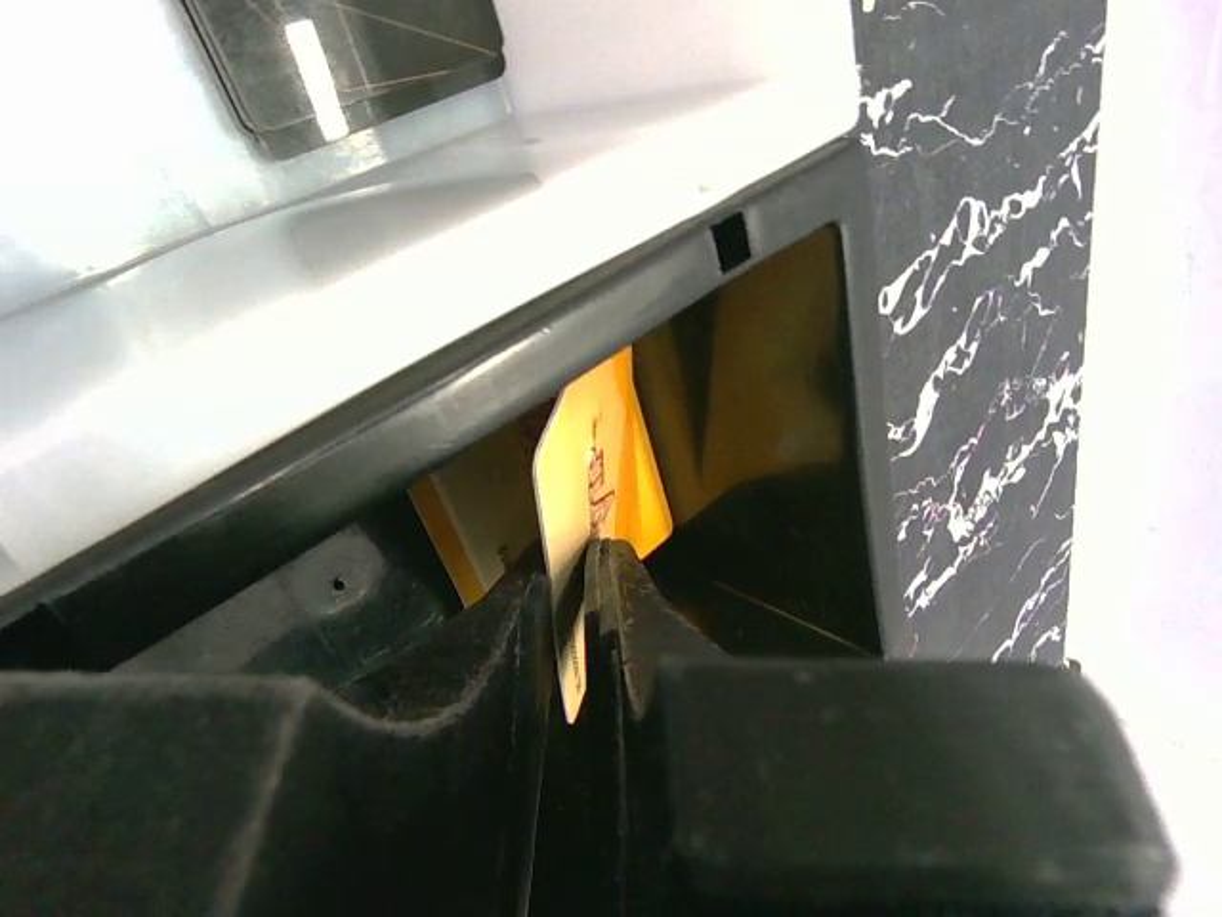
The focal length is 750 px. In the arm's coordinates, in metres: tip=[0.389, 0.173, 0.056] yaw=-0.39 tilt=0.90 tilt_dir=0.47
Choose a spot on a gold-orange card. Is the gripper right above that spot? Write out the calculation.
Gold-orange card: pixel (596, 455)
Going straight down, the gripper lands at: (468, 504)
Offset right in the image: about 0.004 m
Offset up in the image: about 0.019 m
Image right, in the arm's axes = (cos(yaw), sin(yaw)) = (cos(-0.39), sin(-0.39)) = (0.925, -0.380)
Image up, in the arm's axes = (-sin(yaw), cos(yaw)) = (0.380, 0.925)
Move = offset right * image right + offset up * image up = 0.004 * (0.925, -0.380) + 0.019 * (0.380, 0.925) = (0.011, 0.016) m
Goal = tip + move = (0.389, 0.173) + (0.011, 0.016) = (0.400, 0.189) m
Distance to move = sqrt(0.011^2 + 0.016^2) = 0.019 m
Lined up (within 0.02 m)? 0.019 < 0.02, so yes
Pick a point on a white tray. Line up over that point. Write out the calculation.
White tray: pixel (287, 287)
Going straight down, the gripper lands at: (468, 504)
Offset right in the image: about -0.061 m
Offset up in the image: about 0.051 m
Image right, in the arm's axes = (cos(yaw), sin(yaw)) = (cos(-0.39), sin(-0.39)) = (0.925, -0.380)
Image up, in the arm's axes = (-sin(yaw), cos(yaw)) = (0.380, 0.925)
Move = offset right * image right + offset up * image up = -0.061 * (0.925, -0.380) + 0.051 * (0.380, 0.925) = (-0.037, 0.070) m
Goal = tip + move = (0.389, 0.173) + (-0.037, 0.070) = (0.352, 0.243) m
Distance to move = sqrt((-0.037)^2 + 0.070^2) = 0.079 m
Lined up already (within 0.02 m)? 0.079 >= 0.02, so no
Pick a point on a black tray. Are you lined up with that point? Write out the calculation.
Black tray: pixel (764, 554)
Going straight down, the gripper lands at: (468, 504)
Offset right in the image: about 0.053 m
Offset up in the image: about -0.012 m
Image right, in the arm's axes = (cos(yaw), sin(yaw)) = (cos(-0.39), sin(-0.39)) = (0.925, -0.380)
Image up, in the arm's axes = (-sin(yaw), cos(yaw)) = (0.380, 0.925)
Move = offset right * image right + offset up * image up = 0.053 * (0.925, -0.380) + (-0.012) * (0.380, 0.925) = (0.044, -0.031) m
Goal = tip + move = (0.389, 0.173) + (0.044, -0.031) = (0.433, 0.142) m
Distance to move = sqrt(0.044^2 + (-0.031)^2) = 0.054 m
Lined up (within 0.02 m)? 0.054 >= 0.02, so no
